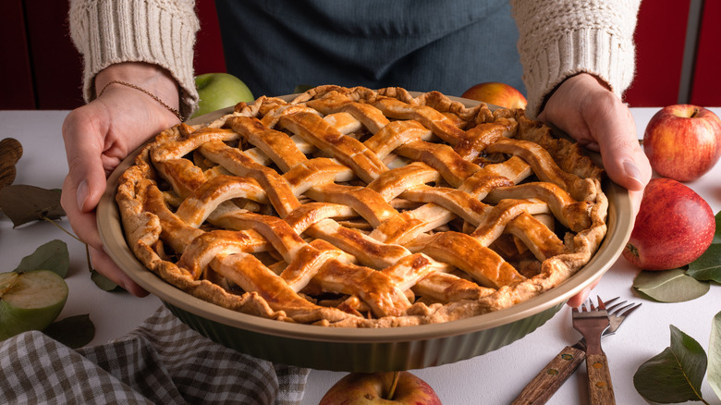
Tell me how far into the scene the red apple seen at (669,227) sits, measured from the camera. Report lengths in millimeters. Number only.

634

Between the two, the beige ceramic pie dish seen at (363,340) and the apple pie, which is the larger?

apple pie

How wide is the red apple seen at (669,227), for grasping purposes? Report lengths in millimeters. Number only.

60

